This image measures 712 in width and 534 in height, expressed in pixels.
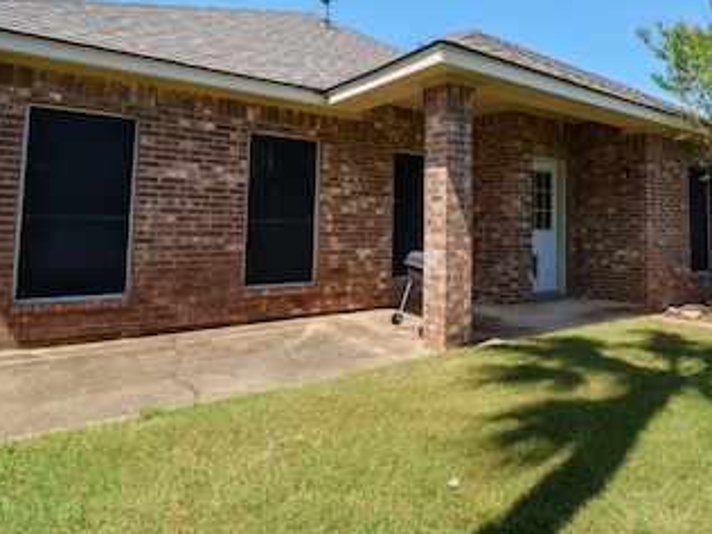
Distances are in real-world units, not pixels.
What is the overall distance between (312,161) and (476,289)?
357 cm

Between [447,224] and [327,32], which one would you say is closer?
[447,224]

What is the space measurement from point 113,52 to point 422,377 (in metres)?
4.61

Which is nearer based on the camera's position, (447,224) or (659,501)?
(659,501)

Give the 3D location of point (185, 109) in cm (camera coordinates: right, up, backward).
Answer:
(-203, 200, -674)

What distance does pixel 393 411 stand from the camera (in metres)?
4.12

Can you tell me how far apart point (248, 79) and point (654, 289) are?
6.88 meters

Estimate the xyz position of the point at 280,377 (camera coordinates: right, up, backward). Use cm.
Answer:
(-61, -94, -510)

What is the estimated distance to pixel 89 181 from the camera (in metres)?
6.47

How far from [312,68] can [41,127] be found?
11.3 feet

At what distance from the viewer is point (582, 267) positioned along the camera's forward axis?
360 inches

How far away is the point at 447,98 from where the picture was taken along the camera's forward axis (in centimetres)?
565

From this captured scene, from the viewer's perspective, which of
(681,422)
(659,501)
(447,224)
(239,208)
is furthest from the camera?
(239,208)

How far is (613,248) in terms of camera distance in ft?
28.1

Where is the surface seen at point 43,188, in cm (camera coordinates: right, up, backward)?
(-328, 93, -631)

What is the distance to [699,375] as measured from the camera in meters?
4.67

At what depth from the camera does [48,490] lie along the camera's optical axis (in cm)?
322

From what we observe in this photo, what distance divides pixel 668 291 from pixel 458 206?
196 inches

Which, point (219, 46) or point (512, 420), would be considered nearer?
point (512, 420)

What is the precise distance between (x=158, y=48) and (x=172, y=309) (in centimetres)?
315

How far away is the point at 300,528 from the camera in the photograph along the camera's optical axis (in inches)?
107

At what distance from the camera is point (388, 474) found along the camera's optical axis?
3.16 m

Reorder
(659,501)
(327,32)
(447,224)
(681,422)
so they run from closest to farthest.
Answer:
(659,501)
(681,422)
(447,224)
(327,32)
